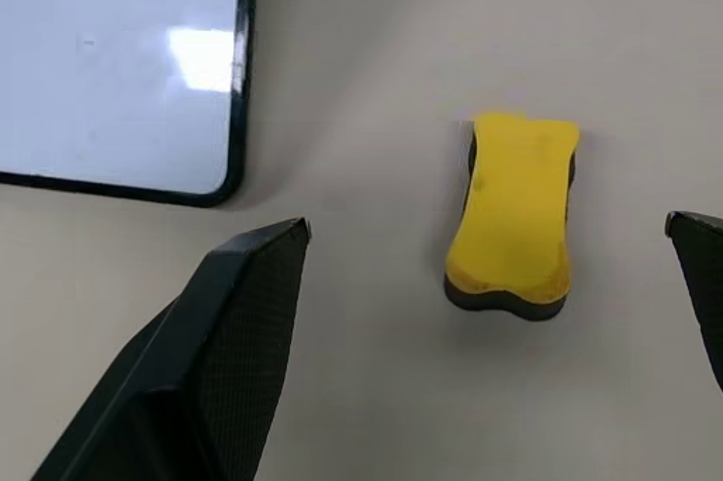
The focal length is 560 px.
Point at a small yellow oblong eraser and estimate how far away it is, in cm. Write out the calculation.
Pixel: (512, 210)
Endpoints: (503, 309), (527, 120)
Size in pixels = √((527 - 503)² + (309 - 120)²) = 191 px
Physical size ≈ 6.7 cm
Depth = focal length × physical size / size in pixels = 560 × 6.7 / 191 = 19.6 cm
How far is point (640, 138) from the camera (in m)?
0.209
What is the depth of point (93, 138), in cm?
20.4
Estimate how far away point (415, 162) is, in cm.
21.0
